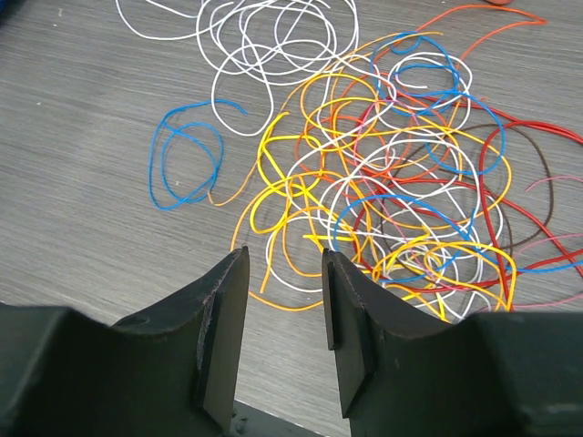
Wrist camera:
pixel <132, 100> z-depth ... 39.2 cm
how much farther pixel <77, 191> is than pixel <520, 229> ... 6.7 cm
pixel <259, 257> depth value ... 34.1 cm
closest to lens, pixel <522, 194> or pixel <219, 17> ... Pixel <522, 194>
pixel <520, 229> → pixel <342, 69> length ... 22.7 cm
depth reading for pixel <342, 69> ... 36.4 cm
